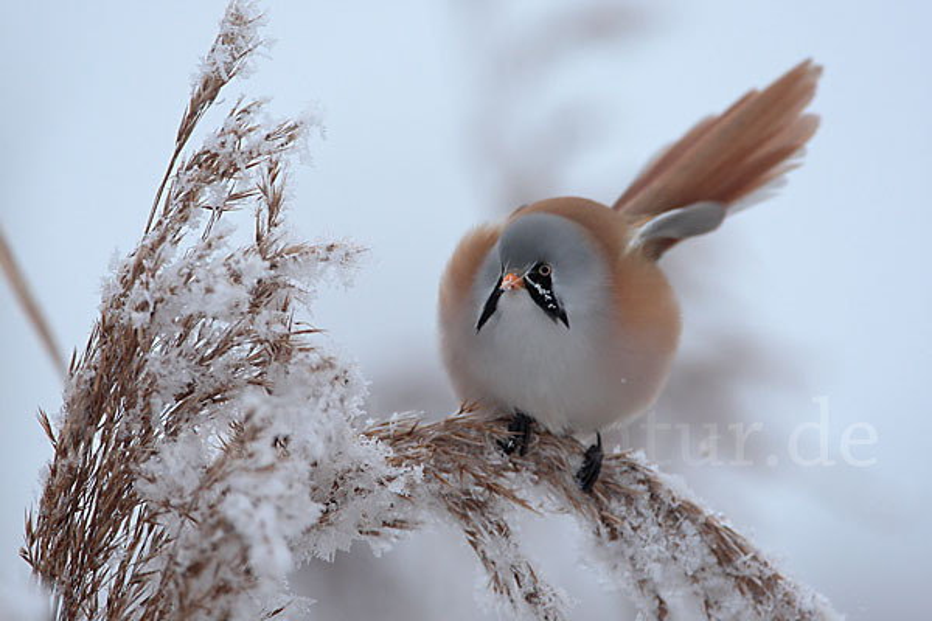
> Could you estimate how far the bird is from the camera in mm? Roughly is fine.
approximately 331 millimeters
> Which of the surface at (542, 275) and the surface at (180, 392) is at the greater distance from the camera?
the surface at (542, 275)
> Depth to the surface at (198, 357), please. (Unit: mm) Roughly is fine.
approximately 230 millimeters
